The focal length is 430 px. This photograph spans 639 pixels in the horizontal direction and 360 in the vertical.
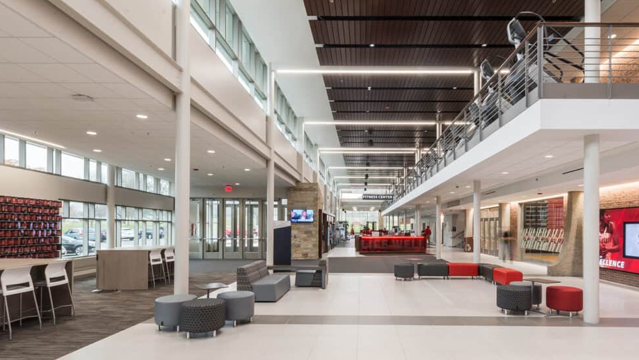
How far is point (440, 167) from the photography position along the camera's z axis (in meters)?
15.4

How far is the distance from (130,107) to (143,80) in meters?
1.26

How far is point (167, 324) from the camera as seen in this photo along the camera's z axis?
22.5 feet

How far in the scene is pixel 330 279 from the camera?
13227 mm

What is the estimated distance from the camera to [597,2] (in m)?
7.42

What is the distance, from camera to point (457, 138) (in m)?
13.7

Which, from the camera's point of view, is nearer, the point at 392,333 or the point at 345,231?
the point at 392,333

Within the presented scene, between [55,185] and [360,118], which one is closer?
[55,185]

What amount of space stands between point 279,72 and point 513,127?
9523 millimetres

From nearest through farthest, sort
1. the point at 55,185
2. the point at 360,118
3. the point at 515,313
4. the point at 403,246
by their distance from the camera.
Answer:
the point at 515,313 → the point at 55,185 → the point at 360,118 → the point at 403,246

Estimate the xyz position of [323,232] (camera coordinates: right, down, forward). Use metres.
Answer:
(0.25, 2.78, 22.94)

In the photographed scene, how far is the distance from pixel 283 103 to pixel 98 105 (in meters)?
12.3

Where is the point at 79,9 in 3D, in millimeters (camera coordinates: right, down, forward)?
(-2638, -1881, 5138)

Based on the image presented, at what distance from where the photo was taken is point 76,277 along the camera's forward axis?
14155 millimetres

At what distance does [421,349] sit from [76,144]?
10897 mm

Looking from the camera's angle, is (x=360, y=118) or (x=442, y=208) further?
(x=442, y=208)

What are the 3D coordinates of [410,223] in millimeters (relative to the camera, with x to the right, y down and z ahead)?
(12102, 5753, 55775)

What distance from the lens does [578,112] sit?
6534mm

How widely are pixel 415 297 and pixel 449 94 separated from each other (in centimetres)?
978

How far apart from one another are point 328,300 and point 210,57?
5.80 meters

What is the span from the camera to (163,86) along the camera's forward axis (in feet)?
25.1

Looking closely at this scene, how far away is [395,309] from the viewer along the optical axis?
328 inches

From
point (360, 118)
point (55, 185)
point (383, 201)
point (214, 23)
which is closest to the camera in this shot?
point (214, 23)
